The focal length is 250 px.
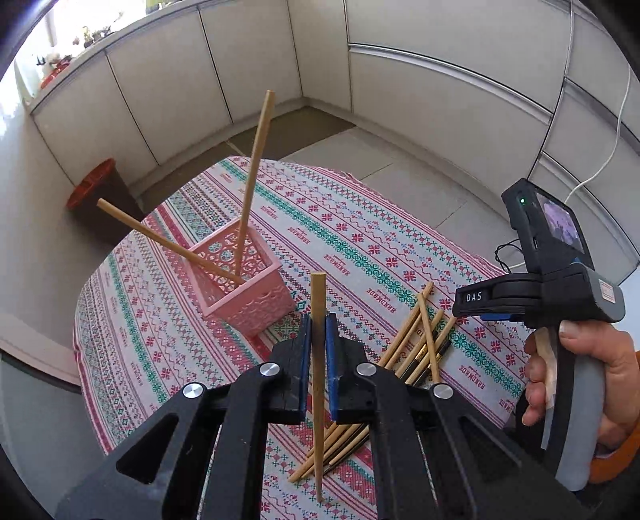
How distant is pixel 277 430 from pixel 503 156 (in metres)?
0.773

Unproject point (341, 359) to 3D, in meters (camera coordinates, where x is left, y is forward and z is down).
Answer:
(-0.008, 0.084, 0.036)

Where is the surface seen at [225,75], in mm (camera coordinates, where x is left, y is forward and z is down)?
(415, 797, -820)

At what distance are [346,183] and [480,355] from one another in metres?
0.324

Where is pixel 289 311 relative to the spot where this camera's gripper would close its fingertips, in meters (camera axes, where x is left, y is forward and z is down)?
(0.035, 0.148, 0.023)

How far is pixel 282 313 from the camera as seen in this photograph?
271 millimetres

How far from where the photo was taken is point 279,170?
438mm

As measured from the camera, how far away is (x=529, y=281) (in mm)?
110

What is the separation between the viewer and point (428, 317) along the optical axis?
252 millimetres

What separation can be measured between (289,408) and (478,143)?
2.526 ft

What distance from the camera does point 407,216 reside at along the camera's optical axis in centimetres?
34.2

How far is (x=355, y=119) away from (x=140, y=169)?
1013mm

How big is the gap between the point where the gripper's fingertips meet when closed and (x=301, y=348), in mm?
38

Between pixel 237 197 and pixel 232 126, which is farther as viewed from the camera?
pixel 232 126

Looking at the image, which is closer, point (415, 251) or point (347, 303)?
point (347, 303)

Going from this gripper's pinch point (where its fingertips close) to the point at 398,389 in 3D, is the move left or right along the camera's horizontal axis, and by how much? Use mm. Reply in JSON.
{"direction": "right", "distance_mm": 25}

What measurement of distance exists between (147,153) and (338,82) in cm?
89.6

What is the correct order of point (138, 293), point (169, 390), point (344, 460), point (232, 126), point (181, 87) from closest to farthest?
point (344, 460) → point (169, 390) → point (138, 293) → point (181, 87) → point (232, 126)

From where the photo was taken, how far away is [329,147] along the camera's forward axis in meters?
0.924

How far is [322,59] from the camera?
805 millimetres

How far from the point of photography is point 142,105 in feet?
2.151

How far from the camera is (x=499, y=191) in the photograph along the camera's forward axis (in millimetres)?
575

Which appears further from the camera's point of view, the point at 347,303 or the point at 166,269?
the point at 166,269

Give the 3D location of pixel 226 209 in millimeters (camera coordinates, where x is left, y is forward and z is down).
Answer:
(158, 390, -88)

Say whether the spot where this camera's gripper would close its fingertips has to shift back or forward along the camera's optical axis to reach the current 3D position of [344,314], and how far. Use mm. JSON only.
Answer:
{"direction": "forward", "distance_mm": 144}

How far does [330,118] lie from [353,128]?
15.3cm

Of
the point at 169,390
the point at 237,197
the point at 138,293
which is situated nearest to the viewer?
the point at 169,390
